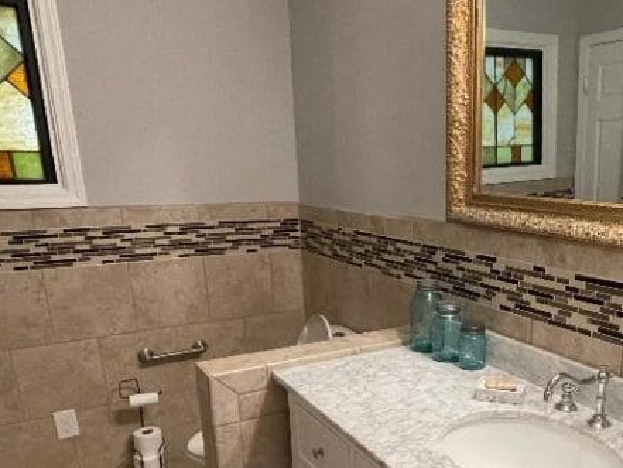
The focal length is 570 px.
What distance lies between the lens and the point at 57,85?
2249 mm

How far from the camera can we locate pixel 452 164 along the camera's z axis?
157 cm

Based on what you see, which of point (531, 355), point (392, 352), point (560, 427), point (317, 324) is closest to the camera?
point (560, 427)

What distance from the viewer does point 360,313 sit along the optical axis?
7.03 ft

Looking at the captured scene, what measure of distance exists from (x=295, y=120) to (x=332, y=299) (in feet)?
2.44

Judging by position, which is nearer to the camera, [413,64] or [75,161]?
[413,64]

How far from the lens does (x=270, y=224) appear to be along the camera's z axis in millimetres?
2540

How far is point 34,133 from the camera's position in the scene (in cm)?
229

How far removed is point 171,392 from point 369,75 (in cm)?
147

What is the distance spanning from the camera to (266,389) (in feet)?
5.02

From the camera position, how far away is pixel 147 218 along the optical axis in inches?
93.4

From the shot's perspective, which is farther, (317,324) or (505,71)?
(317,324)

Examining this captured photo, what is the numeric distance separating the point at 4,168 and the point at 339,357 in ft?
4.48

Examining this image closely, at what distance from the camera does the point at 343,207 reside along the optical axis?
2.20m

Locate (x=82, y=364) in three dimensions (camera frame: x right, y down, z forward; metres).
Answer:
(-0.82, 0.52, 2.35)

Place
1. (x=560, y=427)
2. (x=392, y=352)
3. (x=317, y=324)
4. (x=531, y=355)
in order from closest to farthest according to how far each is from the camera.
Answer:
(x=560, y=427) → (x=531, y=355) → (x=392, y=352) → (x=317, y=324)

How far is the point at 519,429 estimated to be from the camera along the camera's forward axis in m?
1.18

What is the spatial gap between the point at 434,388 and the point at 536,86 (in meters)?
0.76

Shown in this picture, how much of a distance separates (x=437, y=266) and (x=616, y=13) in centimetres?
82

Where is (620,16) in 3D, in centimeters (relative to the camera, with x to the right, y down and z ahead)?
(63, -43, 113)

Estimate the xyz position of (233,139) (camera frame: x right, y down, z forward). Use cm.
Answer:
(-26, -34, 246)

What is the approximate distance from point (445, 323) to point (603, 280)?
48 centimetres

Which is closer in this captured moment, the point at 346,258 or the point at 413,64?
the point at 413,64
